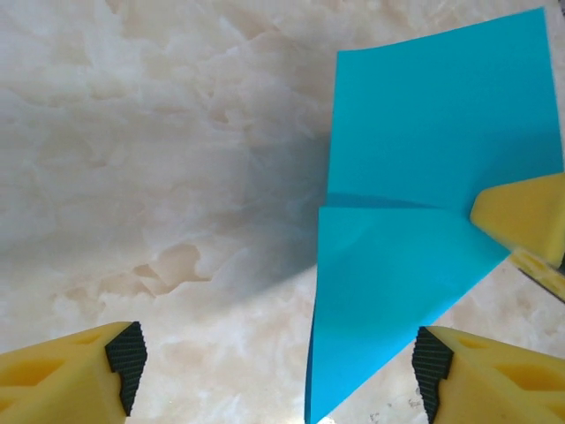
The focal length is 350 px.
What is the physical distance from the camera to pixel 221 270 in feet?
0.738

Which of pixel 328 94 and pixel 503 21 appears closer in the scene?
pixel 503 21

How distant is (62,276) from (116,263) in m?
0.028

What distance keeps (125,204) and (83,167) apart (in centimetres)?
3.2

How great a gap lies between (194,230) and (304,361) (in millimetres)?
115

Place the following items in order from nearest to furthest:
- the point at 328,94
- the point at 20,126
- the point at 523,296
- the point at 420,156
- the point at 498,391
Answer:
the point at 498,391 → the point at 420,156 → the point at 20,126 → the point at 328,94 → the point at 523,296

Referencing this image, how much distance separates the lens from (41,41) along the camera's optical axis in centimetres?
20.9

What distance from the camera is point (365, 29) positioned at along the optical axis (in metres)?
0.324

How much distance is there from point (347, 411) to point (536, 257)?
0.176 meters

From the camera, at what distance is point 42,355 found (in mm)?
72

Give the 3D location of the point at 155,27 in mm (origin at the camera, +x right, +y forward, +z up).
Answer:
(-84, 240, 131)

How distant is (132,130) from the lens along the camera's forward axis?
0.723ft

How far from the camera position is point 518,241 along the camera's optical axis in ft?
0.408

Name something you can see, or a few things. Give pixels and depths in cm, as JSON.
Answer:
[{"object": "folded paper", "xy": [424, 177], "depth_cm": 16.1}]

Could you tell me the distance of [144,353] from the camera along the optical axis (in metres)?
0.098

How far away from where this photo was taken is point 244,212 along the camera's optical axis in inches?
9.42

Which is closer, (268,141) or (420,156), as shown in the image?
(420,156)

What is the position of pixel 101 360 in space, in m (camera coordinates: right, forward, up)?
(-0.038, 0.075, -0.032)
